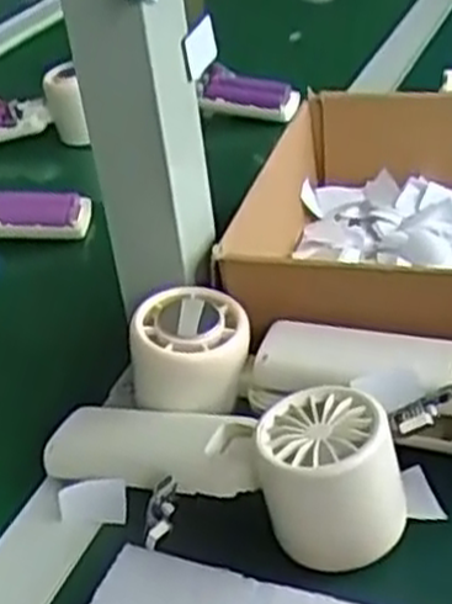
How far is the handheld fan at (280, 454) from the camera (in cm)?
40.5
